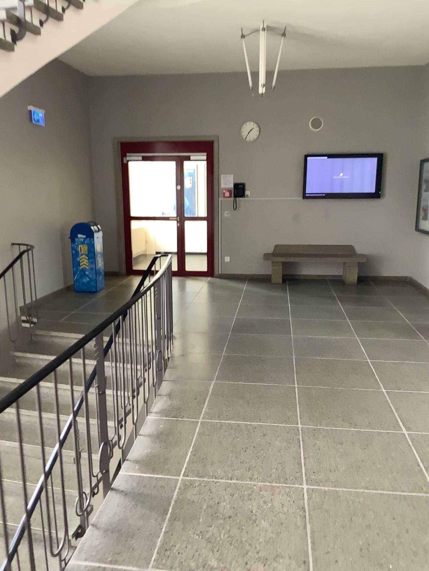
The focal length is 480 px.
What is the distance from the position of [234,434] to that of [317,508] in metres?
0.82

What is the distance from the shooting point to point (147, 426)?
323cm

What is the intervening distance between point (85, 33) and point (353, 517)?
11.9 ft

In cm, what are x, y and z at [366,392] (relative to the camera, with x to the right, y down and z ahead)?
(119, 89, 373)

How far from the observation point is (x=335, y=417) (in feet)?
11.0

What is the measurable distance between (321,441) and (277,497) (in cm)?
65

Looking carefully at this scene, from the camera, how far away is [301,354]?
4559 millimetres

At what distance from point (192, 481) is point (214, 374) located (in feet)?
4.91

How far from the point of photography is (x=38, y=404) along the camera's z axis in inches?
96.8

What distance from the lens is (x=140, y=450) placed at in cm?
295

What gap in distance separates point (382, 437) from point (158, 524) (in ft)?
5.13

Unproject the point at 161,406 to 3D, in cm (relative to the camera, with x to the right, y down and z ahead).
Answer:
(-39, 94, 352)

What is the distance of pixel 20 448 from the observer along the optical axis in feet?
8.84

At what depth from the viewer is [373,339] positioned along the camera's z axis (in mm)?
4984

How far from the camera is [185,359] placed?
4.45 metres

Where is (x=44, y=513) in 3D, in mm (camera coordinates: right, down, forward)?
(-813, 1127, 2295)

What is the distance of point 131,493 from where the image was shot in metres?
2.54
